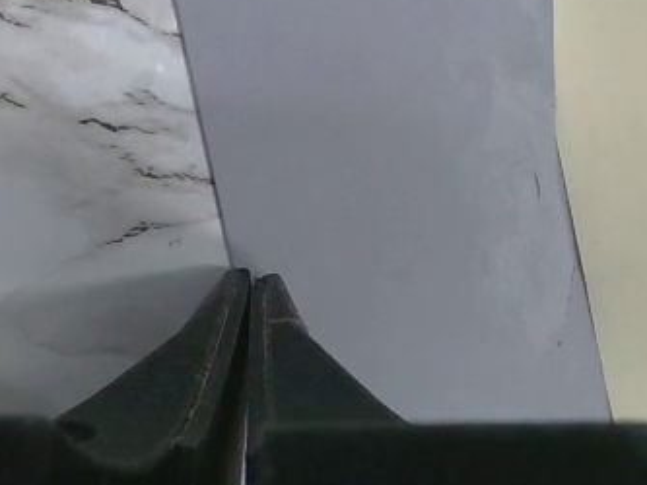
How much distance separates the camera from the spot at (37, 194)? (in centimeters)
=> around 13 centimeters
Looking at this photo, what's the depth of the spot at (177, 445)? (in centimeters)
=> around 7 centimeters
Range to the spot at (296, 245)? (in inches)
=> around 6 inches
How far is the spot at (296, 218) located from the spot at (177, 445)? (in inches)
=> around 3 inches
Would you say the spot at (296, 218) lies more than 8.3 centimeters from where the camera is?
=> yep
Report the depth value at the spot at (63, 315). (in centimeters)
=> around 14 centimeters
